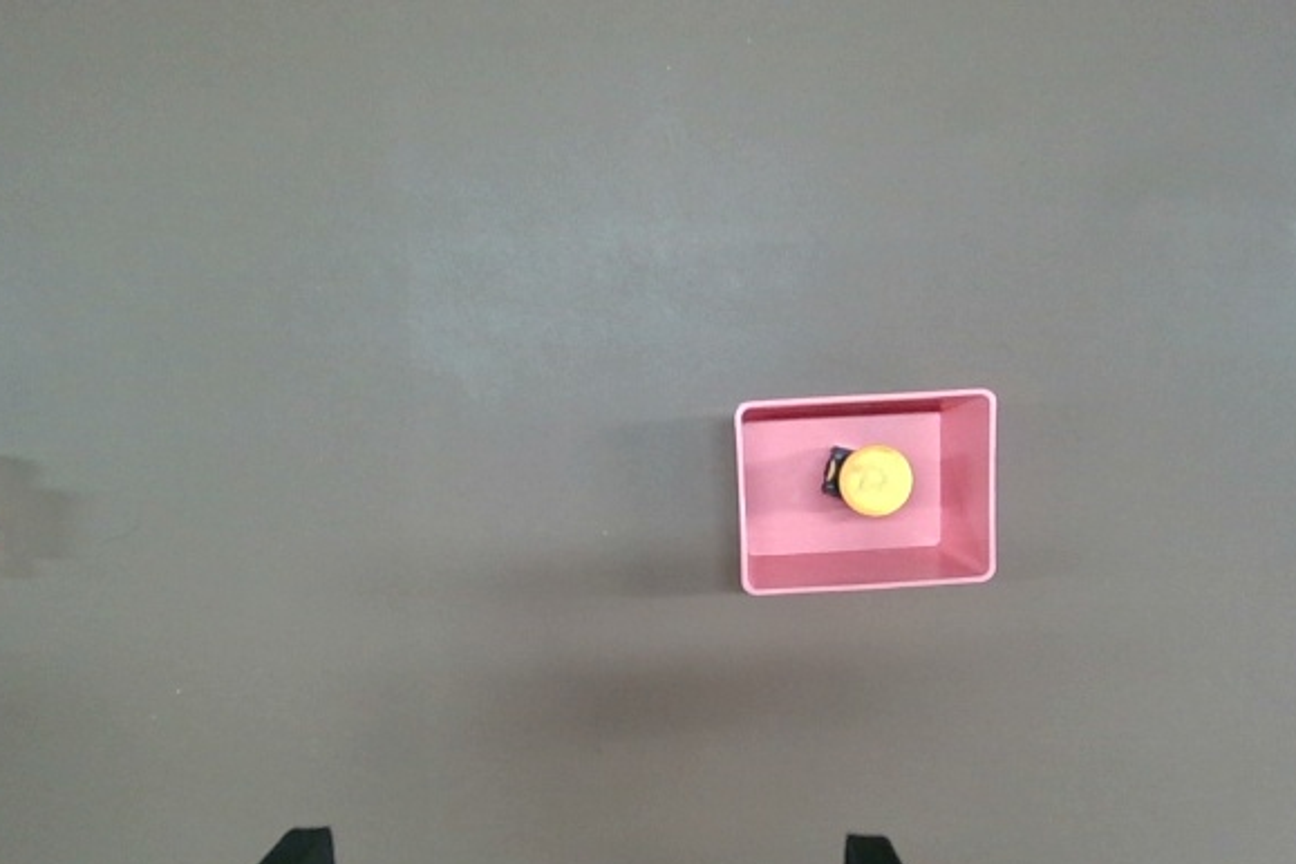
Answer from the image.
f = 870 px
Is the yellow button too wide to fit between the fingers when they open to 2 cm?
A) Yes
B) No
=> A) Yes
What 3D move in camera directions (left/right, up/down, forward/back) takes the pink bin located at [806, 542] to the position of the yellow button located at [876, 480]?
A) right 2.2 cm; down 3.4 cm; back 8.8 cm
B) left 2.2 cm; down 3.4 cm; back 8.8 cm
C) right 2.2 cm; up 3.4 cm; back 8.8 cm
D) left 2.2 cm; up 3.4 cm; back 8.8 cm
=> C) right 2.2 cm; up 3.4 cm; back 8.8 cm
